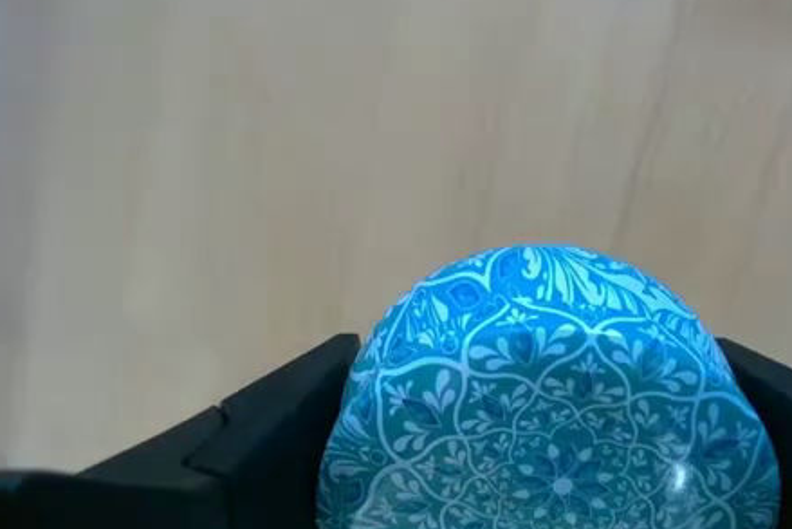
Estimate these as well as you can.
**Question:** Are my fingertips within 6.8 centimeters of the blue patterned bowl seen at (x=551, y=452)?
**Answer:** yep

